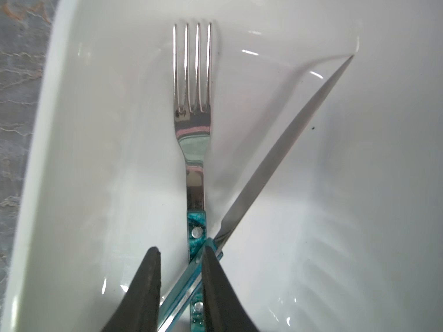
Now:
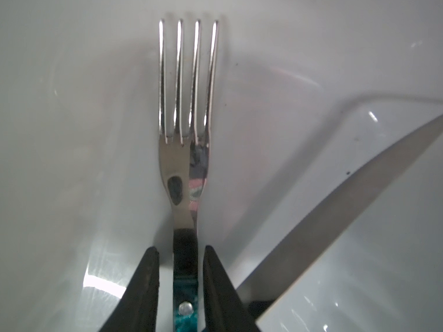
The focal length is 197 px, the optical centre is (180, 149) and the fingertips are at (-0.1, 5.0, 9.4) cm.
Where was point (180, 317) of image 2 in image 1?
[193, 240]
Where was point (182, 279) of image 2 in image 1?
[194, 212]
